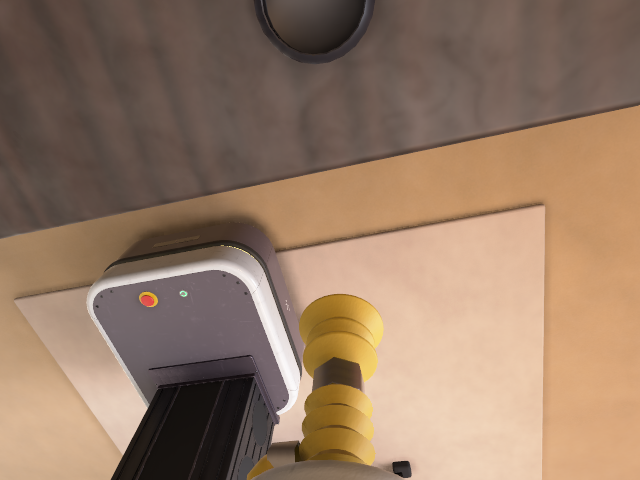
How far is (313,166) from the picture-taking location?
0.329 meters

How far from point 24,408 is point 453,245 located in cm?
179.8

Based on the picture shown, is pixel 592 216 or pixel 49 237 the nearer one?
pixel 592 216

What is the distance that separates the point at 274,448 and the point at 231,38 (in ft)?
0.914

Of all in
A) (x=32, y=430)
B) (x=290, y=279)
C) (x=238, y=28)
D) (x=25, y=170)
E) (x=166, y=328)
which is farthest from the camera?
(x=32, y=430)

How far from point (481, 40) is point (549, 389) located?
1.509 m

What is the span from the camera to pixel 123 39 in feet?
0.963

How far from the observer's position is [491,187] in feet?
3.652

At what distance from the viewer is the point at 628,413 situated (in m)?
1.474

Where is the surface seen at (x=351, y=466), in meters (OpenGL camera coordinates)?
(0.005, -0.035, -0.064)

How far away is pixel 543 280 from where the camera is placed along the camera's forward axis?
1.219 metres

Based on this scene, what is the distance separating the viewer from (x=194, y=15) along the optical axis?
0.930 feet

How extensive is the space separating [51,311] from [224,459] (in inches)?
34.64

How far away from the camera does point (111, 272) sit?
3.498 ft

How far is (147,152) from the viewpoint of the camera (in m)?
0.332

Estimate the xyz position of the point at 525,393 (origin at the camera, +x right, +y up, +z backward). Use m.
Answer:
(0.717, -0.535, -1.437)

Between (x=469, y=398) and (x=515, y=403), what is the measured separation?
16.3cm

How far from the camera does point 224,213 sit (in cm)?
120.3

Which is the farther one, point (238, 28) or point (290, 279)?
point (290, 279)

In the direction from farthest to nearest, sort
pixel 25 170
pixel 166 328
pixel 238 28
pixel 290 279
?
pixel 290 279
pixel 166 328
pixel 25 170
pixel 238 28

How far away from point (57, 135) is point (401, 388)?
54.43 inches

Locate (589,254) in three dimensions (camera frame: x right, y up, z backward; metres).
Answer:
(0.777, -0.042, -1.188)

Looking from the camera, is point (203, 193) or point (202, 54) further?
point (203, 193)
